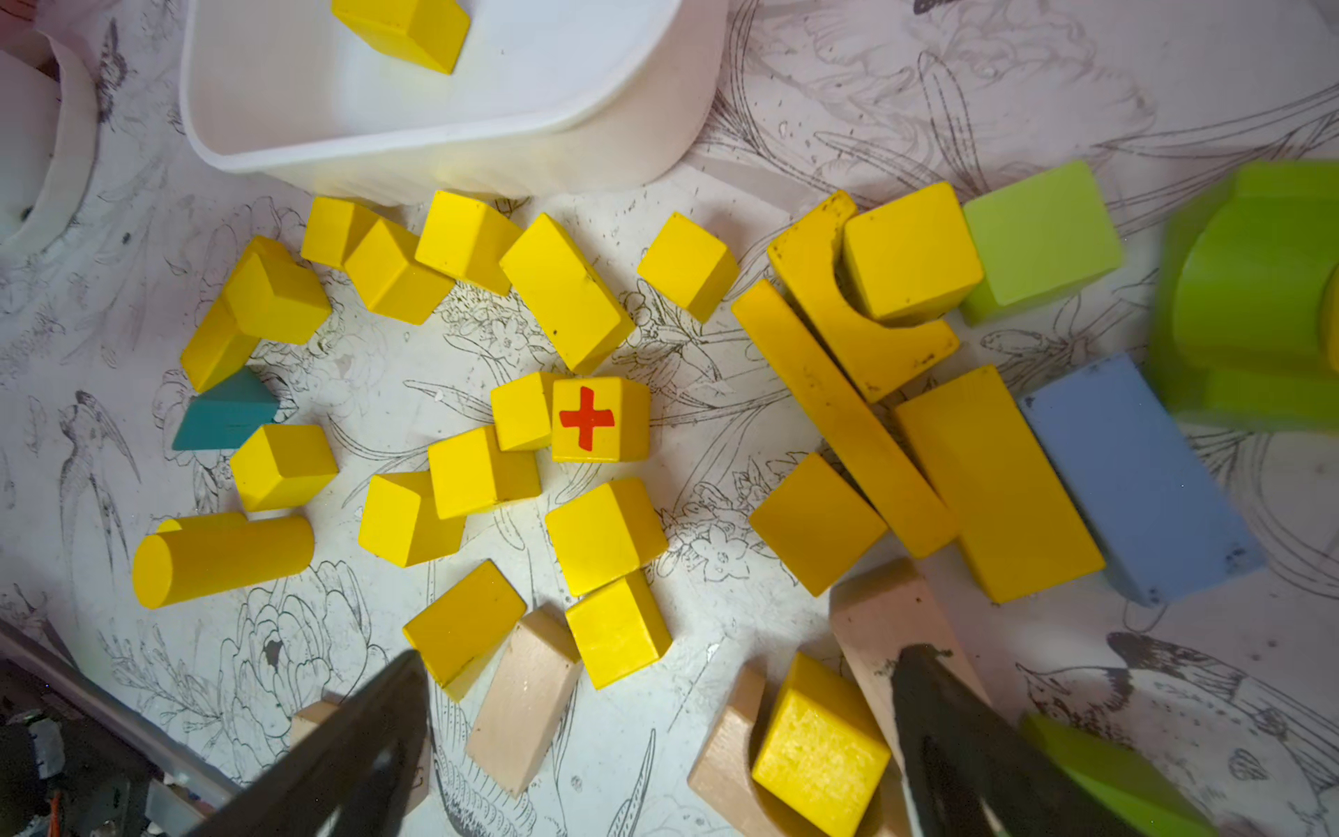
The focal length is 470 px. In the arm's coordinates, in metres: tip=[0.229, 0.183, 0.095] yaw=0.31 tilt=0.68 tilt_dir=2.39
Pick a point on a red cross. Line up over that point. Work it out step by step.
Red cross: pixel (600, 419)
Going straight down, the gripper lands at: (746, 584)
Gap right in the picture ≈ -0.045 m
Gap up in the picture ≈ 0.056 m
Picture right, in the arm's axes = (cos(yaw), sin(yaw)) = (cos(0.31), sin(0.31)) = (0.952, 0.305)
Picture up, in the arm's axes = (-sin(yaw), cos(yaw)) = (-0.305, 0.952)
Move = gap right × picture right + gap up × picture up = -0.045 × (0.952, 0.305) + 0.056 × (-0.305, 0.952) = (-0.060, 0.040) m
Goal = tip + move = (0.229, 0.183) + (-0.060, 0.040) = (0.169, 0.223) m
Length of the move = √((-0.060)² + 0.040²) = 0.072 m
Lined up to begin with (within 0.02 m)? 0.072 ≥ 0.02, so no
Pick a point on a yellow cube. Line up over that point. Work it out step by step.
Yellow cube: pixel (823, 745)
Going straight down, the gripper lands at: (746, 584)
Gap right in the picture ≈ 0.027 m
Gap up in the picture ≈ -0.035 m
Picture right, in the arm's axes = (cos(yaw), sin(yaw)) = (cos(0.31), sin(0.31)) = (0.952, 0.305)
Picture up, in the arm's axes = (-sin(yaw), cos(yaw)) = (-0.305, 0.952)
Move = gap right × picture right + gap up × picture up = 0.027 × (0.952, 0.305) + (-0.035) × (-0.305, 0.952) = (0.036, -0.025) m
Goal = tip + move = (0.229, 0.183) + (0.036, -0.025) = (0.265, 0.158) m
Length of the move = √(0.036² + (-0.025)²) = 0.044 m
Lined up to begin with (within 0.02 m)? 0.044 ≥ 0.02, so no
